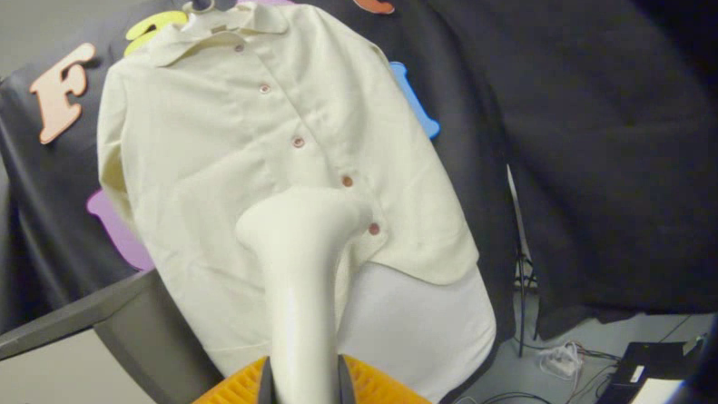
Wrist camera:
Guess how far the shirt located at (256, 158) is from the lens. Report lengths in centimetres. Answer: Around 34.5 centimetres.
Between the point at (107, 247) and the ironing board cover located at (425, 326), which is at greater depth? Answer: The point at (107, 247) is further.
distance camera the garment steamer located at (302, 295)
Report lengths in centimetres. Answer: Roughly 13.2 centimetres.
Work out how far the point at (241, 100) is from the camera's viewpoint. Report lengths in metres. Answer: The camera is 0.351 metres from the point at (241, 100).
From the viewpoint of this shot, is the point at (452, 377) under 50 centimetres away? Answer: Yes.
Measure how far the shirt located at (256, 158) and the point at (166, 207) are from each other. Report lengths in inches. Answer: ~5.1 inches
